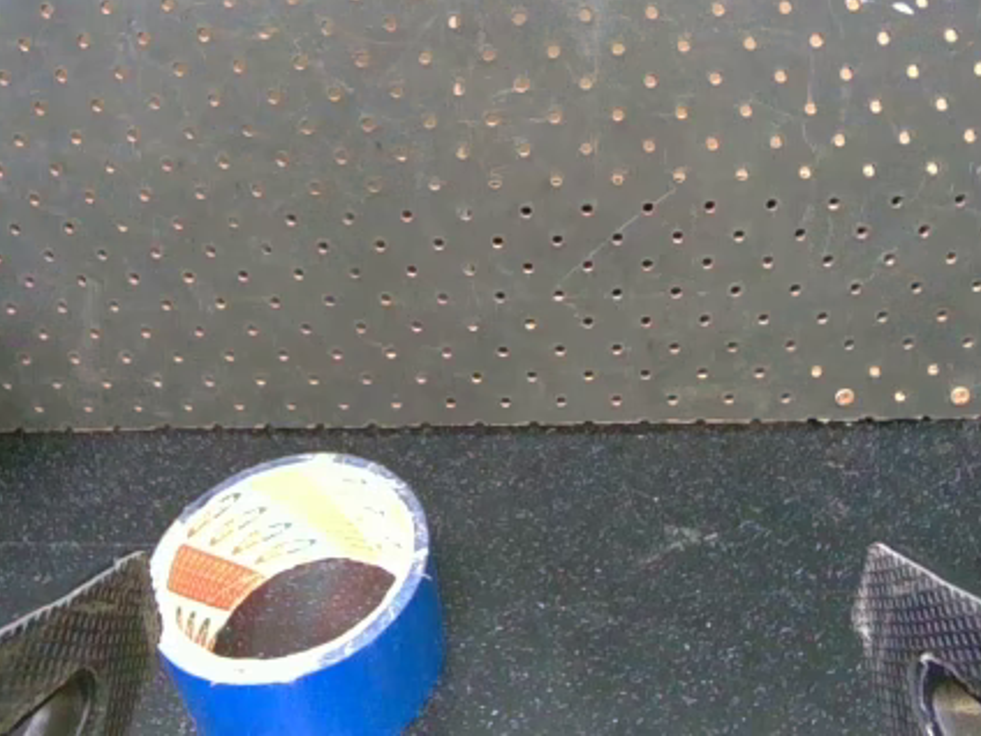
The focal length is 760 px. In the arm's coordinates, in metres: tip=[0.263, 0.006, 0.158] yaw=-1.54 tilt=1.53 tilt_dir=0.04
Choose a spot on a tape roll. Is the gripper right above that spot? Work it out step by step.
Tape roll: at (292, 563)
Going straight down, the gripper lands: below the picture
Gap right in the picture ~ -0.094 m
Gap up in the picture ~ 0.134 m
Picture right, in the arm's axes = (cos(yaw), sin(yaw)) = (cos(-1.54), sin(-1.54)) = (0.031, -1.000)
Picture up, in the arm's axes = (-sin(yaw), cos(yaw)) = (1.000, 0.031)
Move = gap right * picture right + gap up * picture up = -0.094 * (0.031, -1.000) + 0.134 * (1.000, 0.031) = (0.131, 0.098) m
Goal = tip + move = (0.263, 0.006) + (0.131, 0.098) = (0.394, 0.104) m
Distance to move = sqrt(0.131**2 + 0.098**2) = 0.164 m
Lined up (within 0.02 m)? 0.164 >= 0.02, so no
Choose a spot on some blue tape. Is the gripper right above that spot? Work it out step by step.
Blue tape: at (359, 697)
Going straight down, the gripper lands: below the picture
Gap right in the picture ~ -0.050 m
Gap up in the picture ~ 0.061 m
Picture right, in the arm's axes = (cos(yaw), sin(yaw)) = (cos(-1.54), sin(-1.54)) = (0.031, -1.000)
Picture up, in the arm's axes = (-sin(yaw), cos(yaw)) = (1.000, 0.031)
Move = gap right * picture right + gap up * picture up = -0.050 * (0.031, -1.000) + 0.061 * (1.000, 0.031) = (0.059, 0.052) m
Goal = tip + move = (0.263, 0.006) + (0.059, 0.052) = (0.322, 0.058) m
Distance to move = sqrt(0.059**2 + 0.052**2) = 0.079 m
Lined up (within 0.02 m)? 0.079 >= 0.02, so no
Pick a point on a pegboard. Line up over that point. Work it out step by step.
Pegboard: at (611, 160)
Going straight down, the gripper lands: below the picture
Gap right in the picture ~ 0.036 m
Gap up in the picture ~ 0.235 m
Picture right, in the arm's axes = (cos(yaw), sin(yaw)) = (cos(-1.54), sin(-1.54)) = (0.031, -1.000)
Picture up, in the arm's axes = (-sin(yaw), cos(yaw)) = (1.000, 0.031)
Move = gap right * picture right + gap up * picture up = 0.036 * (0.031, -1.000) + 0.235 * (1.000, 0.031) = (0.236, -0.029) m
Goal = tip + move = (0.263, 0.006) + (0.236, -0.029) = (0.499, -0.023) m
Distance to move = sqrt(0.236**2 + (-0.029)**2) = 0.238 m
Already lined up (within 0.02 m)? 0.238 >= 0.02, so no
